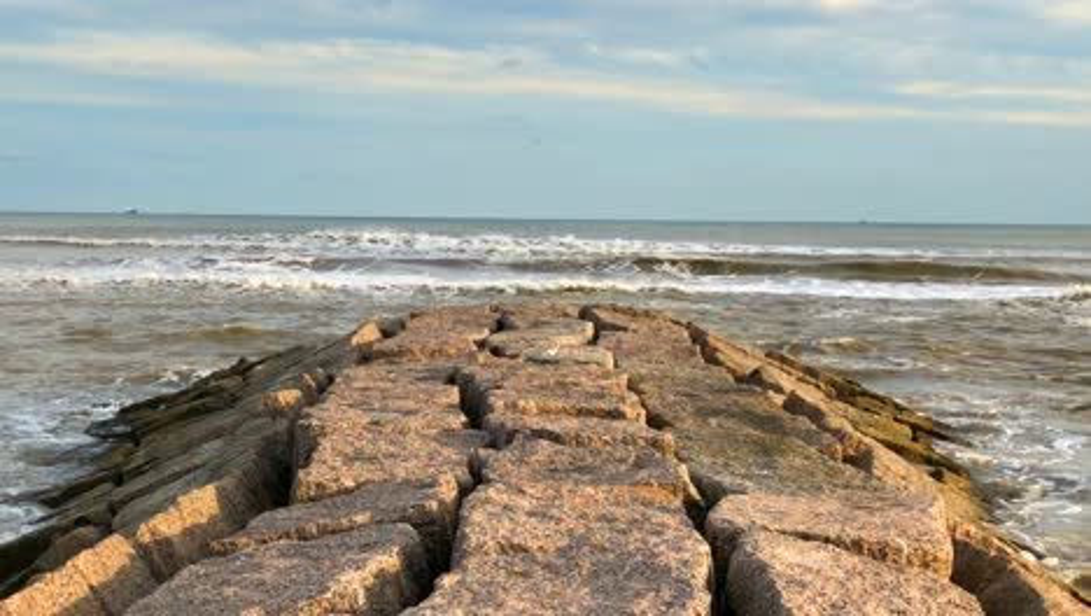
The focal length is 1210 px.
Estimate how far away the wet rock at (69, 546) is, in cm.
413.9
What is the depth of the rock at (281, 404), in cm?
532.4
